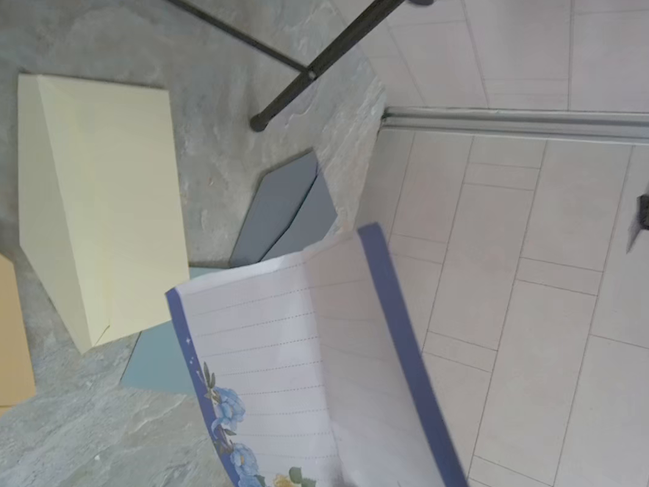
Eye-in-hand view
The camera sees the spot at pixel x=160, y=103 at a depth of 17 in.
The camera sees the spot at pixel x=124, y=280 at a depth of 17 in.
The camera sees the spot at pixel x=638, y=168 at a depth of 24 in.
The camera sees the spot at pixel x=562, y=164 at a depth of 27 in.
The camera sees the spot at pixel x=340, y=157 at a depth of 28 in.
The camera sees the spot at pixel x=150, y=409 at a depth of 19 in.
